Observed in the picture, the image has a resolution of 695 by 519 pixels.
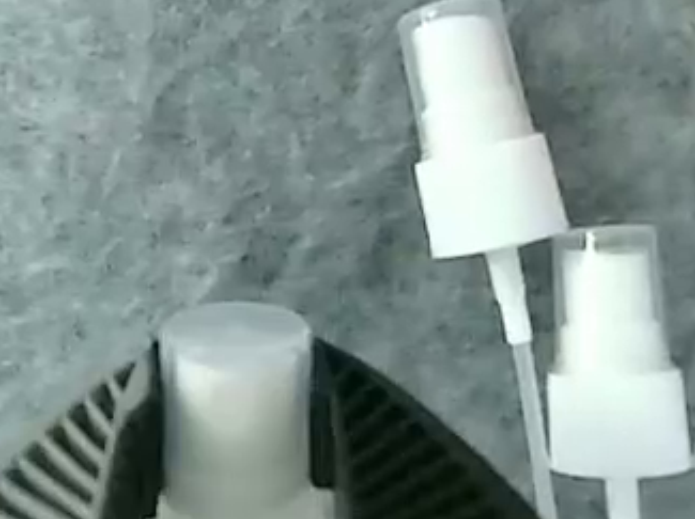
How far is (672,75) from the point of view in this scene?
0.174 metres

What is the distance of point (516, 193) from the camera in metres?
0.155

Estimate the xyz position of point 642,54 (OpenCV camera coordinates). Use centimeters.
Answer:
(5.2, -3.6, 17.4)

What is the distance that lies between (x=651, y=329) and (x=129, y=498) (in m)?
0.092

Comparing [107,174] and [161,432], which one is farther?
[107,174]

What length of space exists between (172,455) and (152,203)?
0.058m

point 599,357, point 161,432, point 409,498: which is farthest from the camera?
point 599,357

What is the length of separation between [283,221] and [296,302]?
15mm

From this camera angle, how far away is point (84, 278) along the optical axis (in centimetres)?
16.9

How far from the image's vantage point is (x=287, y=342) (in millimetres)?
127

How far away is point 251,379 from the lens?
0.122 meters

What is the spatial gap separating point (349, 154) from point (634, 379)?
0.061 meters

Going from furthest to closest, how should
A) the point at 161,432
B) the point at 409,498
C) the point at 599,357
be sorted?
the point at 599,357 > the point at 161,432 > the point at 409,498

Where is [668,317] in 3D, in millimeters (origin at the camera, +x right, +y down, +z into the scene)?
(57, 10, 175)

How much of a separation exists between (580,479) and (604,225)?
45mm

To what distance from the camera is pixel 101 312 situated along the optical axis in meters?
0.169

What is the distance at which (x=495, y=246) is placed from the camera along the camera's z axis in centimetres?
15.6

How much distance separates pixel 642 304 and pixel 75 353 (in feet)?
0.317

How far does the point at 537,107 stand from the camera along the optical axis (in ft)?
0.571

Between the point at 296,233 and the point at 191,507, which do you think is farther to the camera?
the point at 296,233

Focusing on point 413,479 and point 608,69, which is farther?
point 608,69

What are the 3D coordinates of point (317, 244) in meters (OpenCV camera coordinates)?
(-0.005, -0.003, 0.172)

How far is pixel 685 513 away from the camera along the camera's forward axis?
0.568ft
